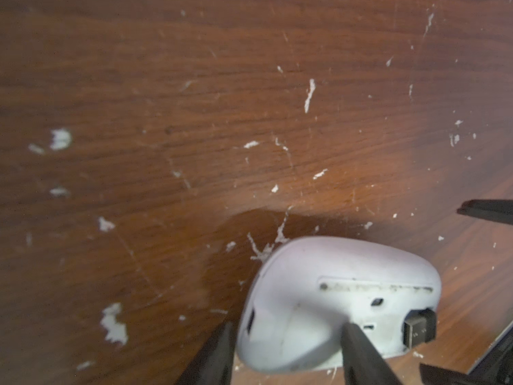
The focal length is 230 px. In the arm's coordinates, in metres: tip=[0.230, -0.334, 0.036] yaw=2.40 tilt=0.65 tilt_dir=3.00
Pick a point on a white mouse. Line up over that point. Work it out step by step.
White mouse: at (328, 281)
Going straight down, the gripper lands at: (284, 321)
Offset right in the image ≈ 0.013 m
Offset up in the image ≈ 0.017 m
Image right, in the arm's axes = (cos(yaw), sin(yaw)) = (cos(2.40), sin(2.40)) = (-0.737, 0.675)
Image up, in the arm's axes = (-sin(yaw), cos(yaw)) = (-0.675, -0.737)
Move = offset right × image right + offset up × image up = 0.013 × (-0.737, 0.675) + 0.017 × (-0.675, -0.737) = (-0.021, -0.004) m
Target = tip + move = (0.230, -0.334) + (-0.021, -0.004) = (0.209, -0.338) m
Distance to move = √((-0.021)² + (-0.004)²) = 0.021 m
Lined up to begin with (within 0.02 m)? 0.021 ≥ 0.02, so no
